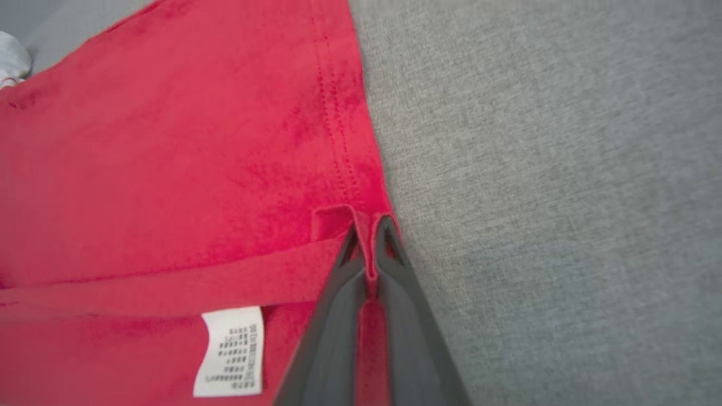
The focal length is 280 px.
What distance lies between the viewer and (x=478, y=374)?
9.7cm

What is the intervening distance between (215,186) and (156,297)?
0.058 meters

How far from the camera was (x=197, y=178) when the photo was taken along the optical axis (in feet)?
0.438

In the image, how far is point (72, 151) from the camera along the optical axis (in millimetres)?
165

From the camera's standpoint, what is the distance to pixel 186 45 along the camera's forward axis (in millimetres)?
149

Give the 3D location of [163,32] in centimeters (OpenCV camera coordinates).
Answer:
(-11.4, -9.8, 15.7)

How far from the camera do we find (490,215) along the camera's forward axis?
0.329 feet

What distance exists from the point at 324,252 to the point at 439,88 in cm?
7.9

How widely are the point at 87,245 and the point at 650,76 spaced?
0.878 feet

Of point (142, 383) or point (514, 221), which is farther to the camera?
point (142, 383)

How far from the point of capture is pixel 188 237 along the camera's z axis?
0.130 metres

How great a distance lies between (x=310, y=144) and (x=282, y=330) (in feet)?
0.248

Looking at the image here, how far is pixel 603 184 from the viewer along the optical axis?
9.2 cm

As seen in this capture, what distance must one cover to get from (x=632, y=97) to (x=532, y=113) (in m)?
0.033

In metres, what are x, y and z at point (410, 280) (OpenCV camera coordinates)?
(0.013, 0.021, 0.074)

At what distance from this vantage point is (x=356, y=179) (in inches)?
4.34

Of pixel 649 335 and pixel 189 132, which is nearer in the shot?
pixel 649 335

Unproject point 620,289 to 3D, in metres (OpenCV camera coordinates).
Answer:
(0.085, 0.029, 0.088)

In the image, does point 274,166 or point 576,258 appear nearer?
point 576,258

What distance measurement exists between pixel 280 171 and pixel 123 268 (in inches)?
3.95

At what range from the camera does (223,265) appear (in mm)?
122
